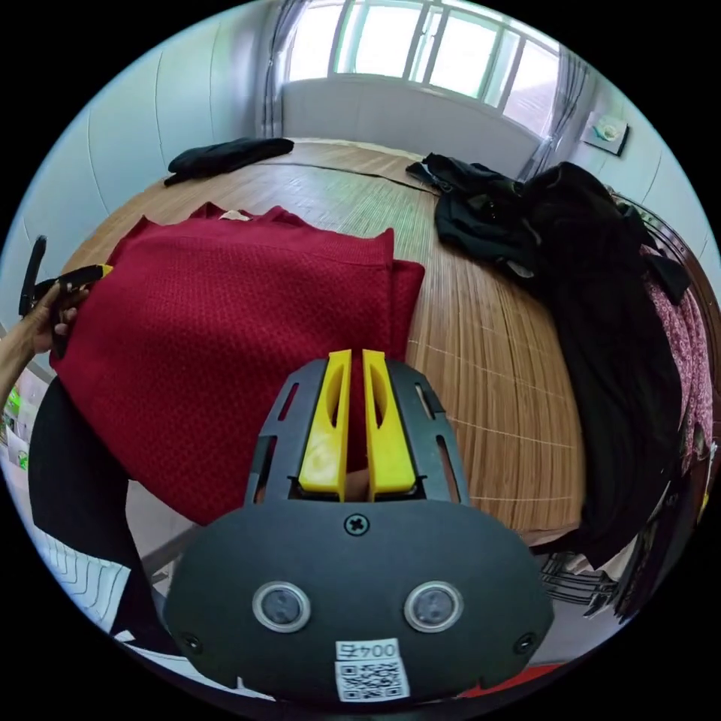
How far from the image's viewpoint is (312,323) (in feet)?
0.650

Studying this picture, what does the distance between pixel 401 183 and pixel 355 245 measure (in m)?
0.598

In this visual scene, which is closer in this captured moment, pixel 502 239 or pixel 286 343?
pixel 286 343

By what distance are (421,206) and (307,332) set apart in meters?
0.574

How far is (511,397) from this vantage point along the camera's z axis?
0.248 meters

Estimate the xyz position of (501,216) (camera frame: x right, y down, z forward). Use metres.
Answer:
(0.408, -0.429, 0.427)

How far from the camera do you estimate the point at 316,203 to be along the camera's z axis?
0.411 metres

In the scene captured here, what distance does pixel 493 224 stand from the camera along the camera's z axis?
1.422ft

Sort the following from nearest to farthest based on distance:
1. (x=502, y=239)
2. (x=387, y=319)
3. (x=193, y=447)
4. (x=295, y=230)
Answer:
(x=193, y=447) < (x=387, y=319) < (x=295, y=230) < (x=502, y=239)

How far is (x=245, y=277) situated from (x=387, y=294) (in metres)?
0.170

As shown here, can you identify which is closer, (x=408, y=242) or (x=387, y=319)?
(x=387, y=319)

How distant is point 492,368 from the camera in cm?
26.6

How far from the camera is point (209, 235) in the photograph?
0.842 ft

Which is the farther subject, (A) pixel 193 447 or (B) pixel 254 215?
(B) pixel 254 215

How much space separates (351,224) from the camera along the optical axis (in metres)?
0.377

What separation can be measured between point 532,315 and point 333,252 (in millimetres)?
417

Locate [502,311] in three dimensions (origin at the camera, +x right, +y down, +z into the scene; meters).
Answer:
(0.266, -0.101, 0.330)

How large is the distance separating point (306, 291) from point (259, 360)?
0.296 ft

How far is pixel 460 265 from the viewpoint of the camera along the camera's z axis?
1.218 feet

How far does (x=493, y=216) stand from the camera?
1.445 ft

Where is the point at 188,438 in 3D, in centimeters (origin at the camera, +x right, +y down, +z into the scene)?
(-15.3, 6.5, 14.2)

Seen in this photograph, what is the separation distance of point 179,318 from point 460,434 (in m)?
0.340

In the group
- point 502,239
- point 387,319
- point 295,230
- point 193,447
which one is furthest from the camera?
point 502,239
